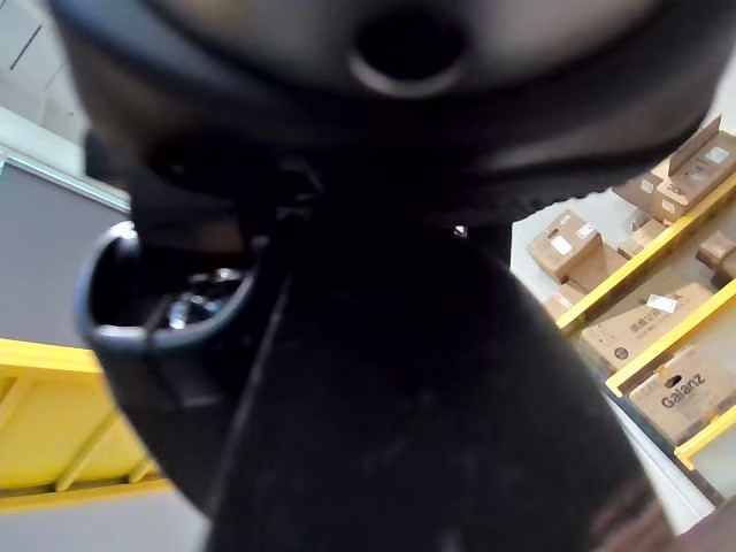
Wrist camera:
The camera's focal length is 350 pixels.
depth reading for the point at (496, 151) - 50 mm.
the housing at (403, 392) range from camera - 49 mm.
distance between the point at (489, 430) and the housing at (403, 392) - 13 mm.
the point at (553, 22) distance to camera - 42 mm.
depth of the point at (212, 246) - 64 mm.
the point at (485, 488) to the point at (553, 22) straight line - 59 mm.
